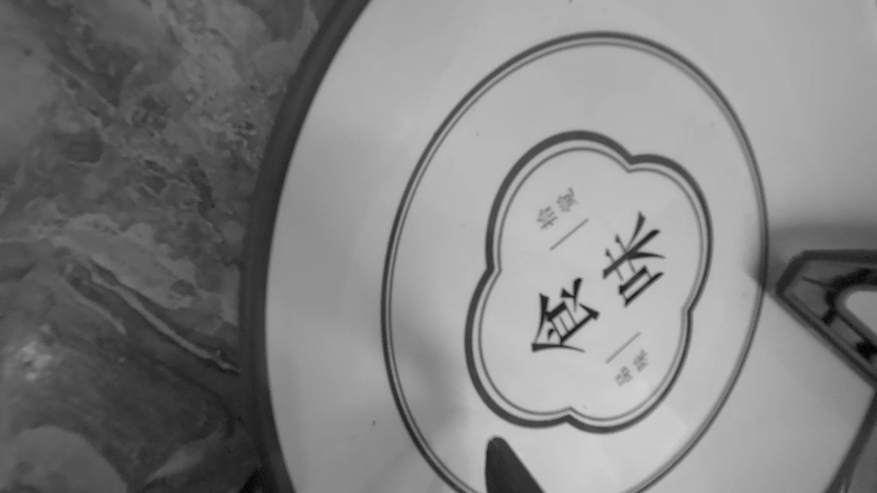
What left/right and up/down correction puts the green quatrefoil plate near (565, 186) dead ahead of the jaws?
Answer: right 4.8 cm / up 5.2 cm
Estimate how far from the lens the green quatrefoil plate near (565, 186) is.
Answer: 10.8 cm
